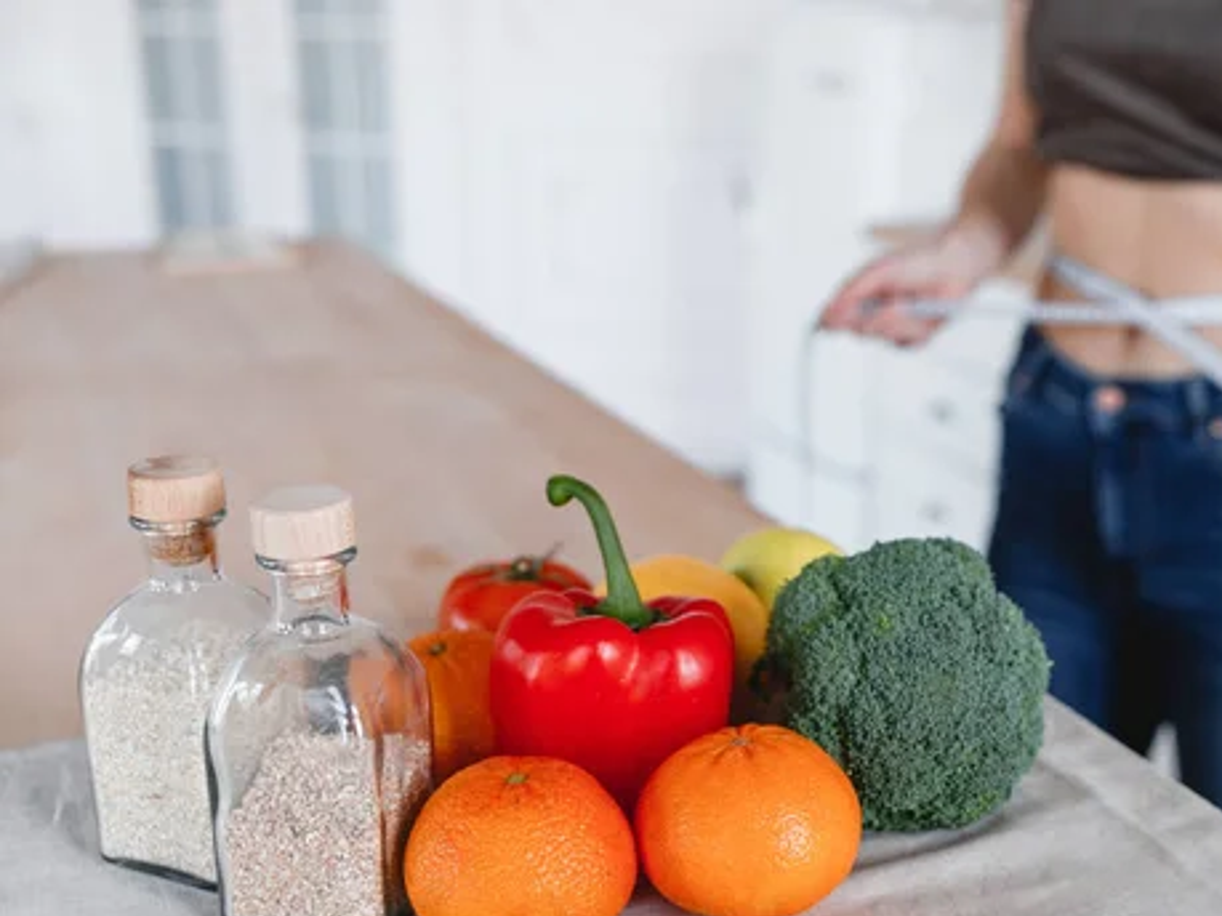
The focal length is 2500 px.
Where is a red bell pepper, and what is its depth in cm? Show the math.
Location: (608, 669)
Edges: (549, 480), (653, 770)
Span in the image = sqrt((653 - 549)^2 + (770 - 480)^2) = 308 px
Actual span: about 11.2 cm
Depth = focal length * actual span / span in the image = 2500 * 11.2 / 308 = 90.9 cm
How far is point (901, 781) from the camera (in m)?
0.913
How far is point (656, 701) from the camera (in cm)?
90.4
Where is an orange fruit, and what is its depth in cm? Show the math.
Location: (520, 858)
Edges: (406, 872), (632, 848)
Span in the image = sqrt((632 - 406)^2 + (872 - 848)^2) = 227 px
Actual span: about 7.6 cm
Depth = focal length * actual span / span in the image = 2500 * 7.6 / 227 = 83.7 cm
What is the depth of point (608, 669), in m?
0.897
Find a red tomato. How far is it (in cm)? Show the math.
Location: (501, 589)
Edges: (440, 611), (576, 571)
Span in the image = sqrt((576 - 440)^2 + (611 - 571)^2) = 142 px
Actual span: about 5.8 cm
Depth = focal length * actual span / span in the image = 2500 * 5.8 / 142 = 102.1 cm
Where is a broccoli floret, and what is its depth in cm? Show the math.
Location: (909, 680)
Edges: (810, 563), (1007, 797)
Span in the image = sqrt((1007 - 810)^2 + (797 - 563)^2) = 306 px
Actual span: about 11.2 cm
Depth = focal length * actual span / span in the image = 2500 * 11.2 / 306 = 91.5 cm
